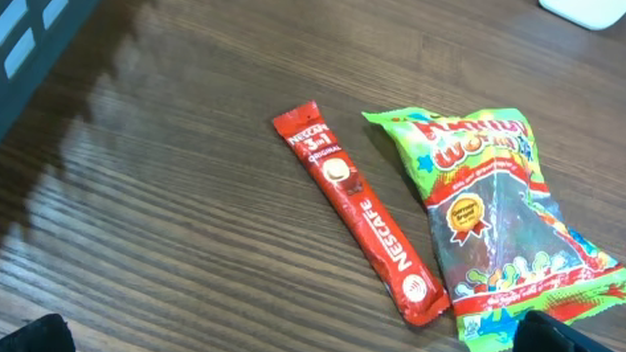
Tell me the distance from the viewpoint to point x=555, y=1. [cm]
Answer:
45.9 centimetres
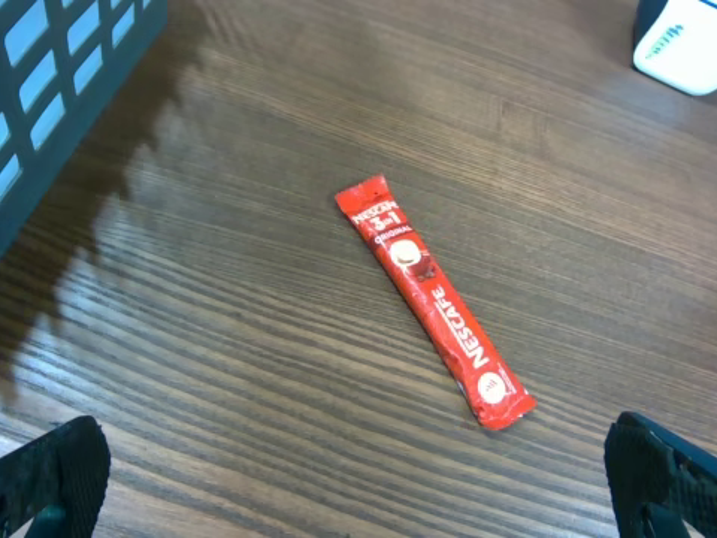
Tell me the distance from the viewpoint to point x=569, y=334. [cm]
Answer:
28.9 centimetres
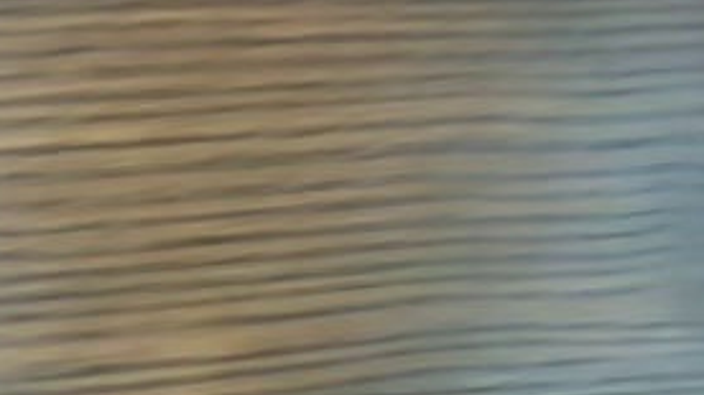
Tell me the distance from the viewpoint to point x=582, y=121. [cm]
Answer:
11.8 centimetres
